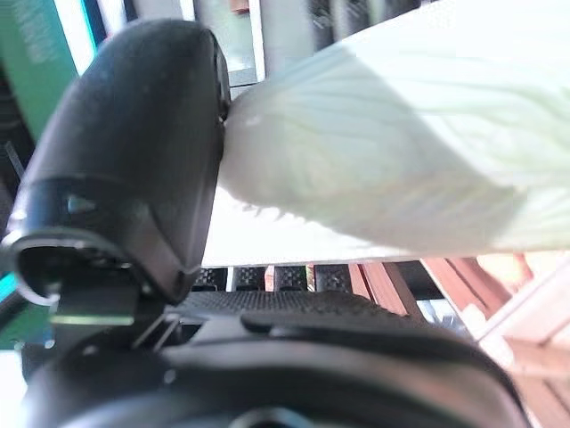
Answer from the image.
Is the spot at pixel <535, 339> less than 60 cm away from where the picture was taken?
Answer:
yes
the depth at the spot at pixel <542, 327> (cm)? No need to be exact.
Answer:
28 cm
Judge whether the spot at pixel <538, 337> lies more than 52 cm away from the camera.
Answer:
no
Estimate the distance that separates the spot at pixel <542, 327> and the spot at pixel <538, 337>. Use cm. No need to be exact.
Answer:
1 cm
